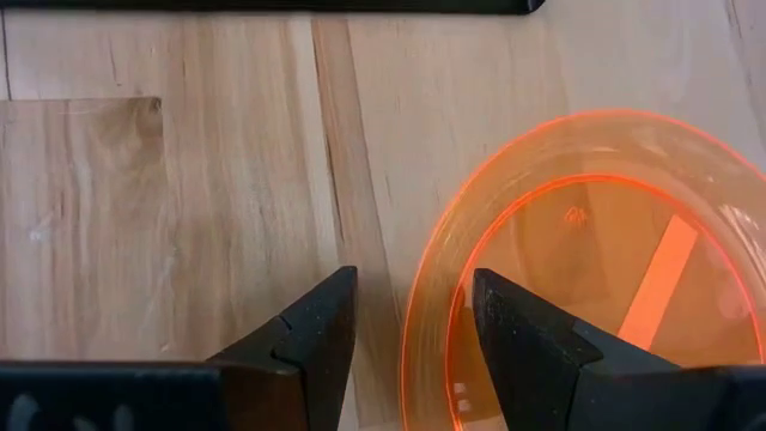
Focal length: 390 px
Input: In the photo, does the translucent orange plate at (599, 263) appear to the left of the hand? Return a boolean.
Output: False
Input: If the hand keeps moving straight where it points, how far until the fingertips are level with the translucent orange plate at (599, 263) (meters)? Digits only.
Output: 0.022
